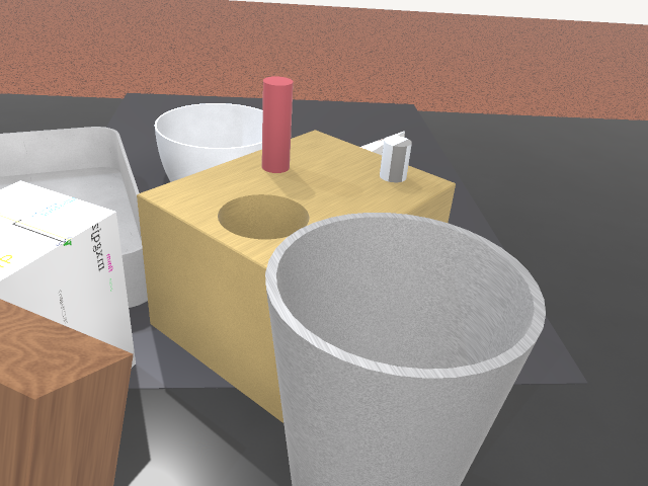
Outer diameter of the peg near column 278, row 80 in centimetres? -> 1.3 centimetres.
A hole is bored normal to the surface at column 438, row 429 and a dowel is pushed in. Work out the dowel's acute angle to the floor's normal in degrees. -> 83°.
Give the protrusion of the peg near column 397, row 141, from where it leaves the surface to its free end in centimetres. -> 1.8 centimetres.
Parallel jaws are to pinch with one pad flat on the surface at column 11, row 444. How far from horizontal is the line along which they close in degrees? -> 20°.
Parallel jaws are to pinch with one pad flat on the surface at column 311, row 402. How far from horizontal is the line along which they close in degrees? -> 7°.
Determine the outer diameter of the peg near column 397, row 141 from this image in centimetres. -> 1.3 centimetres.
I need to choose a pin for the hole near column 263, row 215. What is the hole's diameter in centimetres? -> 3.7 centimetres.
